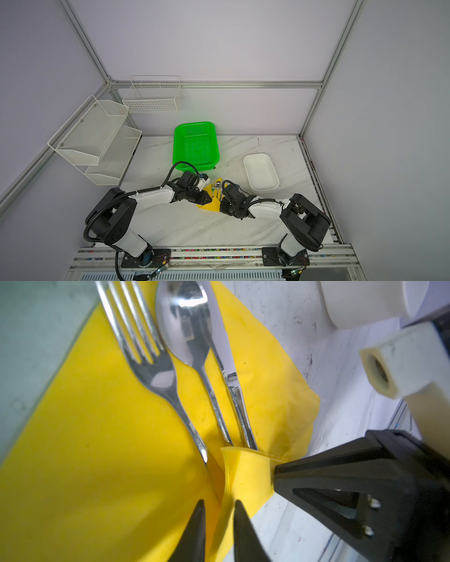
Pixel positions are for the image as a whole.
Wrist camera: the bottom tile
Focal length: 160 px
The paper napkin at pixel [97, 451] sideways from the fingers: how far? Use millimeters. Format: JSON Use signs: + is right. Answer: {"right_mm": -61}
